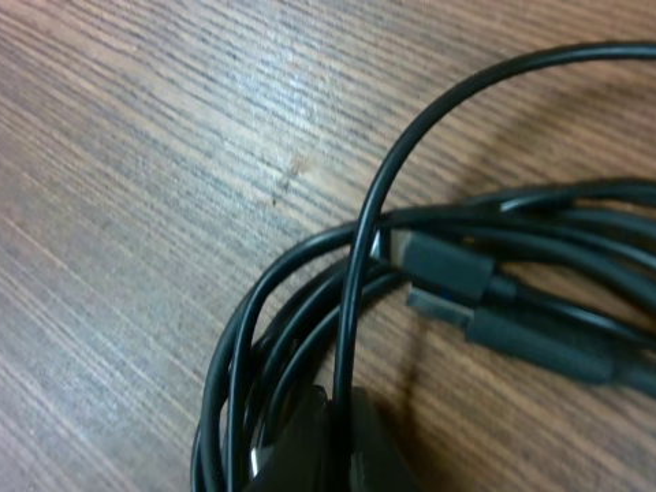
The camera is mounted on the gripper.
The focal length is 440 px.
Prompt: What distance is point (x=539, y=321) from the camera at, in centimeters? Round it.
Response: About 8cm.

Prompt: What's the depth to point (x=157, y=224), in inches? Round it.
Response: About 5in.

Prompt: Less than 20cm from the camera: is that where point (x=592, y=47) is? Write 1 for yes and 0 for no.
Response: 1

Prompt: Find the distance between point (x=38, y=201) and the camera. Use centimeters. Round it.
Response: About 13cm.

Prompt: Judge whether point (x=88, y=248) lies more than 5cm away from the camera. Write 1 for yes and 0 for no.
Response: 1

